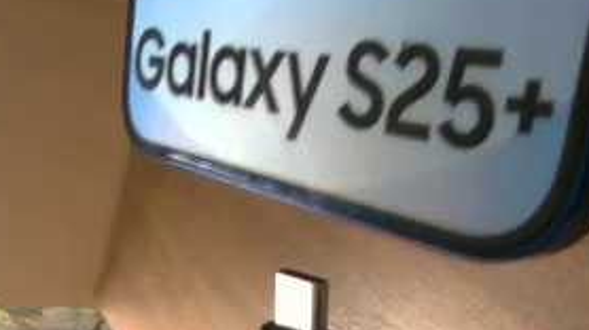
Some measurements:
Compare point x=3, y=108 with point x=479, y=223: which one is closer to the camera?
That would be point x=479, y=223.
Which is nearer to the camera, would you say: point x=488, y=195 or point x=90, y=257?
Point x=488, y=195, by the look of it.
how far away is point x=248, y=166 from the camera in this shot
Its depth is about 8.4 cm.
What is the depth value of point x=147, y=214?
Approximately 79.6 cm.
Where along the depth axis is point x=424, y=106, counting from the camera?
I'd estimate 6.5 cm.
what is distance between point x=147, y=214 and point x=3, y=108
About 19.7 cm apart.
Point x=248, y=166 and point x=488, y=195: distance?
That's roughly 3.3 cm.
